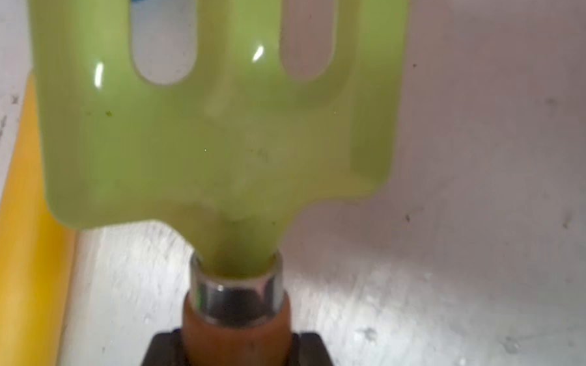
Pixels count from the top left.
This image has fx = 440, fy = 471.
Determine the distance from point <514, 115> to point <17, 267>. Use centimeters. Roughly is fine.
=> 14 centimeters
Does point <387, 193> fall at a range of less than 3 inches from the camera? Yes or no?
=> no
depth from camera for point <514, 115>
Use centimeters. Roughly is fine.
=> 12 centimeters
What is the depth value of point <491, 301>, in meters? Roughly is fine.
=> 0.14 meters
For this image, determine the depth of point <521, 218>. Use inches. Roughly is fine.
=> 5 inches
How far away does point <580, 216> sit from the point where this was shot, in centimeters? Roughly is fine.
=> 13 centimeters
